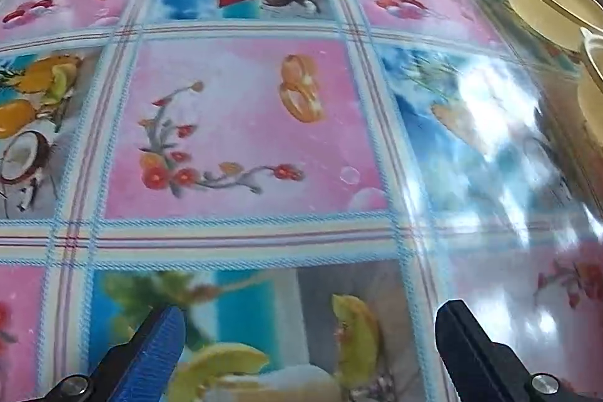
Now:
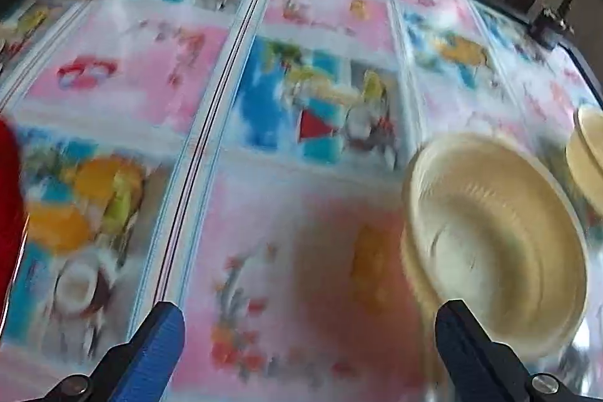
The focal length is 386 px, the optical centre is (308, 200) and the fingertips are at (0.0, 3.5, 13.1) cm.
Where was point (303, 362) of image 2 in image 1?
[240, 173]
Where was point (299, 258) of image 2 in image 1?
[226, 87]
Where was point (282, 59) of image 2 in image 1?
out of view
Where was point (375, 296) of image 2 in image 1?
[310, 106]
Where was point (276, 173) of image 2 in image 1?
[198, 33]
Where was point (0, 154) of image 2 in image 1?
out of view
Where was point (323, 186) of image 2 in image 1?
[245, 34]
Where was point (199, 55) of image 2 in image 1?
out of view
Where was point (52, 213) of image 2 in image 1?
[0, 110]
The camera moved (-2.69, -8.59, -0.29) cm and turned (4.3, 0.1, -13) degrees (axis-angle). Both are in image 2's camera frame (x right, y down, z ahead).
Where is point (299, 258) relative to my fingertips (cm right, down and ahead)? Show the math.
Same point in image 1: (226, 87)
Lens distortion: small
Corrected for the turn = (226, 87) rotated by (-4.3, -0.1, 13) degrees = (251, 102)
Shift in y = 102 - 258 = -156 px
Pixels from centre = 102 - 200 = -98 px
Depth = (focal length * move down - pixels from centre * move ahead) / shift = (386 * (-8.59) - (-98) * (-0.29)) / (-156) = (-3315.74 - 28.42) / (-156) = -3344.16 / (-156) = 21.4 cm
Right of the camera = (x - centre x) * depth / focal length = (299 - 308) * 21.4 / 386 = -0.5 cm
Down from the camera = (y - centre y) * depth / focal length = (258 - 200) * 21.4 / 386 = 3.2 cm
Offset = (right, down, depth) - fingertips = (-0.5, 3.2, 21.4) - (0.0, 3.5, 13.1) = (-0.5, -0.3, 8.3) cm
Between the fingers? no
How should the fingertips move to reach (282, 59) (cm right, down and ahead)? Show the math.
Same point in image 1: out of view, so can't triangulate
Depth: about 29.2 cm
Right of the camera: about -2.1 cm
Down from the camera: about -11.2 cm
Offset = (right, down, depth) - fingertips = (-2.1, -11.2, 29.2) - (0.0, 3.5, 13.1) = (-2.1, -14.7, 16.1) cm
Between the fingers? no
